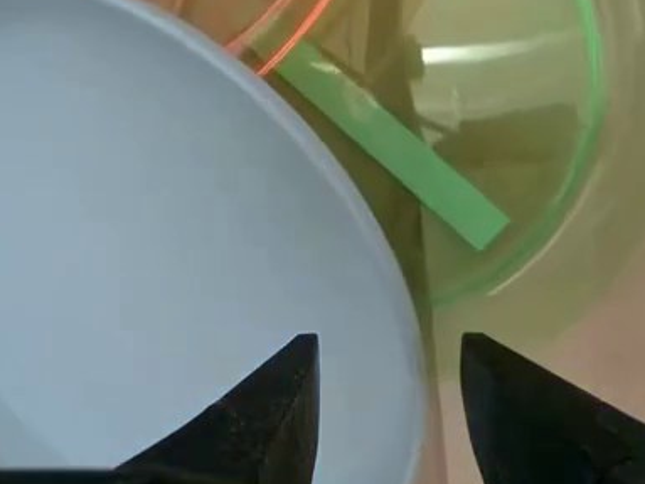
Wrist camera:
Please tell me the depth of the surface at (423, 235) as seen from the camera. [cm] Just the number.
15.4
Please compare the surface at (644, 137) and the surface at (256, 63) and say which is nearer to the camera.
surface at (644, 137)
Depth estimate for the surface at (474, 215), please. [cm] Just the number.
14.9
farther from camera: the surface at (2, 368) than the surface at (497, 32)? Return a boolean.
true
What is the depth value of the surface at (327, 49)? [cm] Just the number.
15.3
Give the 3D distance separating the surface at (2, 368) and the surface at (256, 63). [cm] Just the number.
11.7
